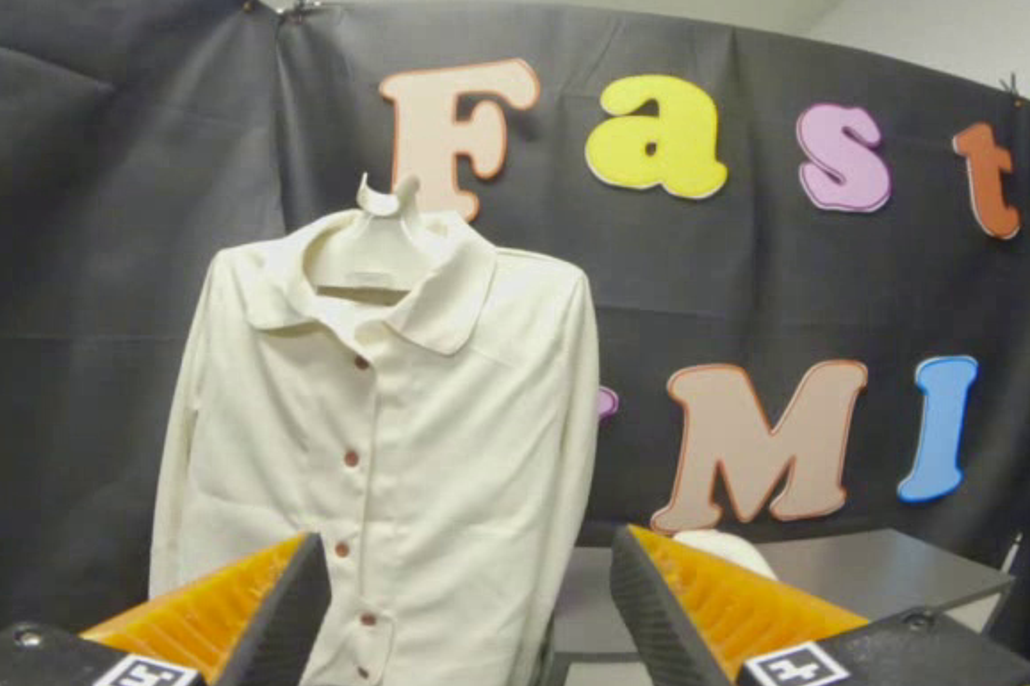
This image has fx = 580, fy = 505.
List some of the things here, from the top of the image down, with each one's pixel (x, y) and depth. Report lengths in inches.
1. colorful decorative letter: [662, 129]; 34.6 in
2. colorful decorative letter: [430, 134]; 35.7 in
3. colorful decorative letter: [843, 171]; 33.3 in
4. white clothes hanger: [389, 245]; 22.1 in
5. colorful decorative letter: [945, 383]; 30.7 in
6. colorful decorative letter: [793, 465]; 31.1 in

